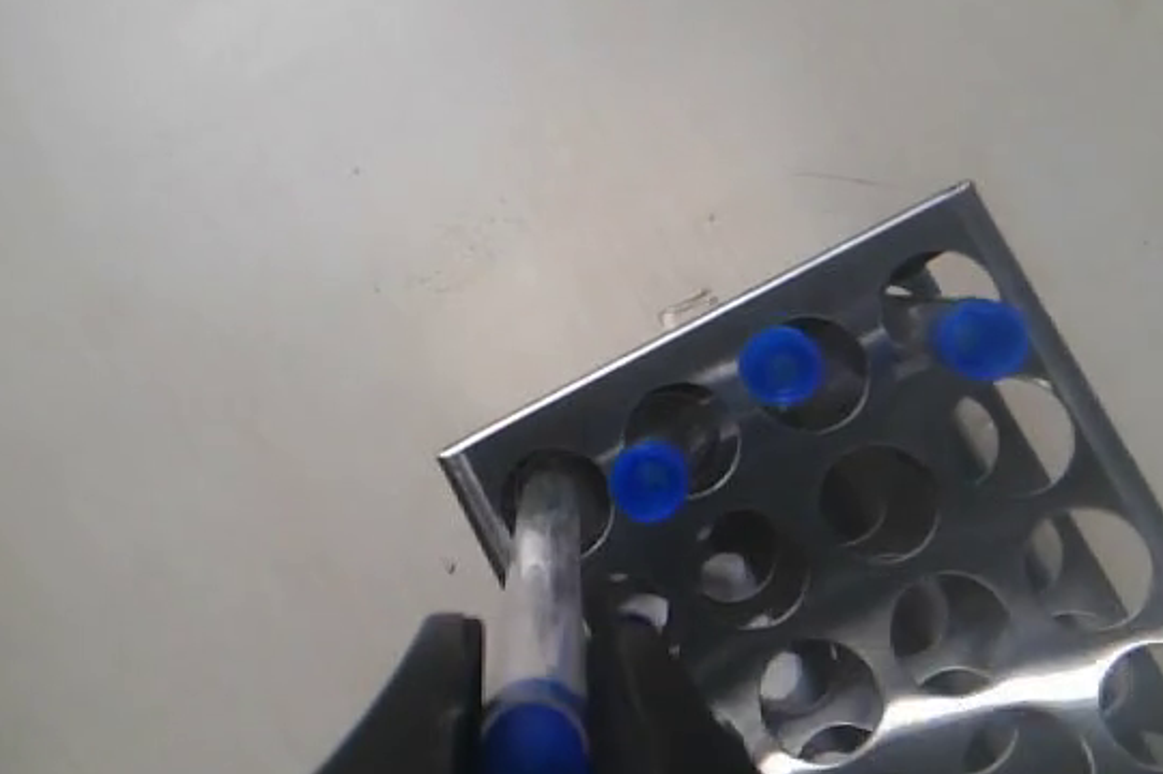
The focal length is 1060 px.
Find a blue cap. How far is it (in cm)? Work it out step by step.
Location: (979, 336)
Edge pixels: (963, 374), (998, 303)
Size in pixels = √((998 - 963)² + (374 - 303)²) = 79 px
Actual size ≈ 1.2 cm
Depth = focal length × actual size / size in pixels = 1060 × 1.2 / 79 = 16.1 cm
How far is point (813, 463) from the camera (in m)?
0.189
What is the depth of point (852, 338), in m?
0.190
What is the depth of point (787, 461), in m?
0.189
